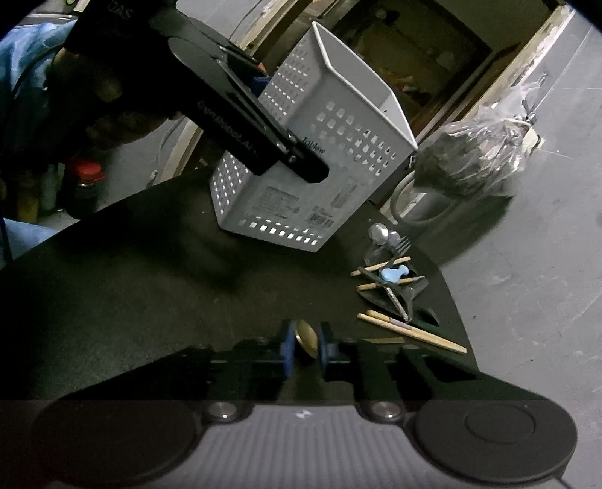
The gold spoon at (307, 334) appears at a camera distance of 17.7 centimetres.
Of the caddy at (339, 150) and pixel (421, 214), the one in front from the camera's view is the caddy at (339, 150).
Of the pair the black table at (131, 263) and the fork at (400, 246), the one farther out is the fork.
Pixel (500, 369) has a depth from the camera of 32.4 centimetres.
The estimated distance from the caddy at (339, 150) to the gold spoon at (307, 334) is 12.6 centimetres.
Pixel (172, 268) lies at a distance from the black table at (131, 263) of about 2.6 centimetres.
